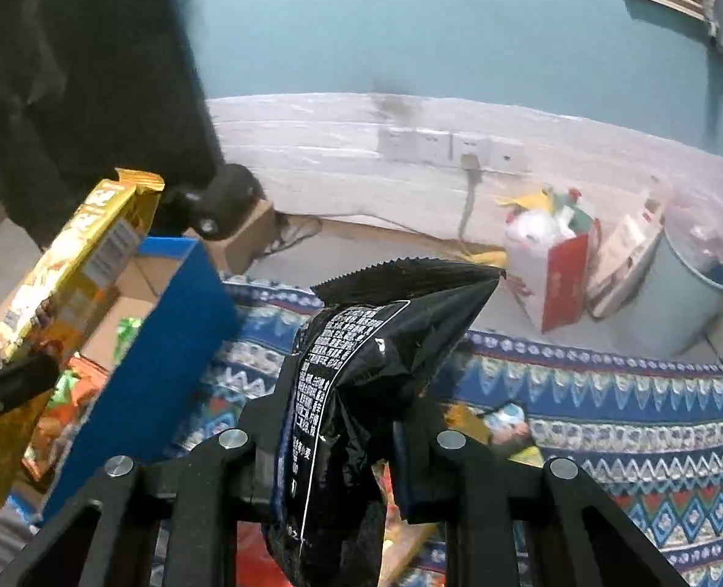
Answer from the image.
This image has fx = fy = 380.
closer one? point 512,304 / point 557,26 point 557,26
Point 424,159 and point 530,271: which of them is farther from the lens? point 424,159
quick q: point 434,47 under 50 centimeters from the cam? True or false? false
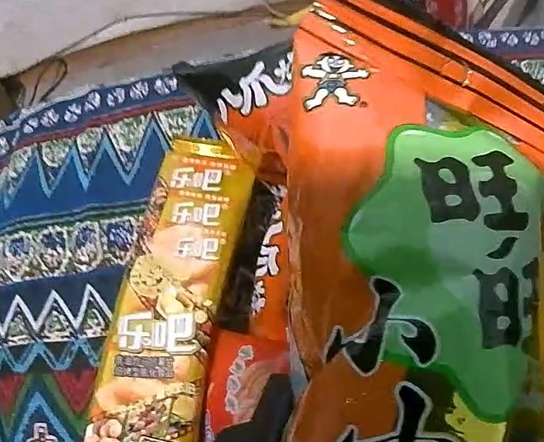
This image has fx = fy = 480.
closer one? point 5,327 / point 491,302 point 491,302
Point 239,240 and point 178,89: which of them is farther from the lens? point 178,89
quick q: point 258,41 under 110 centimeters from the cam? True or false? true
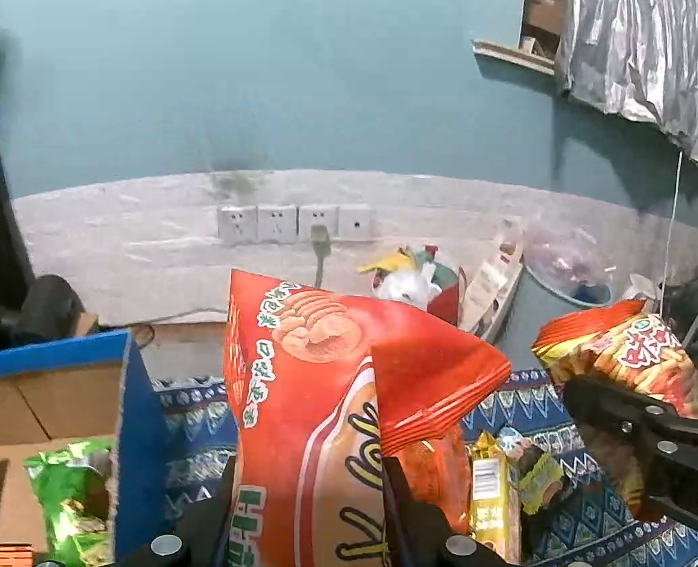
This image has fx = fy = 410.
closer one? point 402,207 / point 101,360 point 101,360
Point 620,467 and point 156,239: which of them is farther from the lens? point 156,239
quick q: point 150,76 under 100 centimeters from the cam? True or false? true
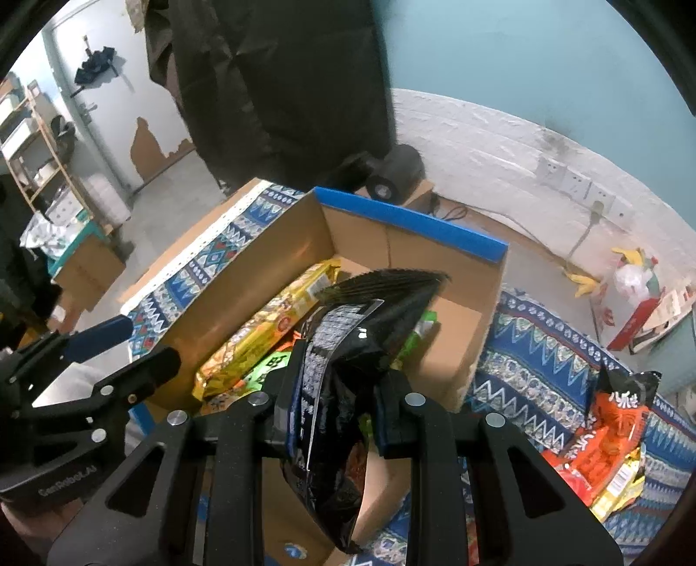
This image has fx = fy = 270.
closer one? point 428,183 / point 292,178 point 292,178
Point 294,196 and point 525,178: which of them is farther from the lens? point 525,178
quick q: point 424,369 under 40 centimeters from the cam? True or false? true
